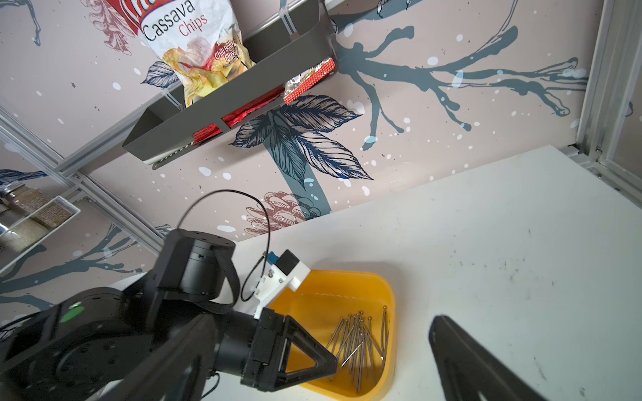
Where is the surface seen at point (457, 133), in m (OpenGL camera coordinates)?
(0.305, 0.136, -0.508)

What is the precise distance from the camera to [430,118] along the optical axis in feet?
1.631

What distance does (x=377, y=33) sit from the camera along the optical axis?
0.426 metres

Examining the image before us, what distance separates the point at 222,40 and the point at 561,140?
0.697 meters

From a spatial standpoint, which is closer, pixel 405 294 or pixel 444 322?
pixel 444 322

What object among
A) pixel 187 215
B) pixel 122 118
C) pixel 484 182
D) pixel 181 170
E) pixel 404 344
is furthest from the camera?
pixel 187 215

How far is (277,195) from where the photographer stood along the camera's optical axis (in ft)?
2.129

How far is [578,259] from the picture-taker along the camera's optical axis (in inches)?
12.78

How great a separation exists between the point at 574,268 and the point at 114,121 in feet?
3.039

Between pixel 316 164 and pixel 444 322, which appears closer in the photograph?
pixel 444 322

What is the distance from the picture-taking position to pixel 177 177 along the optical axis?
2.109 feet

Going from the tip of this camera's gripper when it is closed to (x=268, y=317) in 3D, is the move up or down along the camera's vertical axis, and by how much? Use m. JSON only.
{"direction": "down", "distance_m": 0.068}

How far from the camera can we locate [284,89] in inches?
12.48

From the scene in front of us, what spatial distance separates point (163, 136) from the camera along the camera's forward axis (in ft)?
1.201

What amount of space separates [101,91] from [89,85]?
2.6cm

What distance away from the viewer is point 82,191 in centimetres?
62.5

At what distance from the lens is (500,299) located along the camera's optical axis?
0.332m

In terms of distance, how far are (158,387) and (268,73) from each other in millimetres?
315

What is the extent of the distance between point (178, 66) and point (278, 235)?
45.0 centimetres

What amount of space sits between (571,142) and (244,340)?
717 millimetres

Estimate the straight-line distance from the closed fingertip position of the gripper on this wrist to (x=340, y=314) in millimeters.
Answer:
354

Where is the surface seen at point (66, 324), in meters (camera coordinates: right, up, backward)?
(-0.192, -0.089, -0.169)

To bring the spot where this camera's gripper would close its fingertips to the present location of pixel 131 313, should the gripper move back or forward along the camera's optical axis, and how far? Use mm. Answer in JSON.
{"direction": "forward", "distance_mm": 104}

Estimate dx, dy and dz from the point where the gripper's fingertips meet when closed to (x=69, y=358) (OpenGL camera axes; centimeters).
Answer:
(-18.5, -5.8, -6.9)

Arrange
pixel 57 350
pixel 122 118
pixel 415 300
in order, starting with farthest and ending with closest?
1. pixel 122 118
2. pixel 415 300
3. pixel 57 350

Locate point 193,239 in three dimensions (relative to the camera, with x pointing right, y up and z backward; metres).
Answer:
(-0.133, -0.040, -0.233)

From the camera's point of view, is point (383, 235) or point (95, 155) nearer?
point (383, 235)
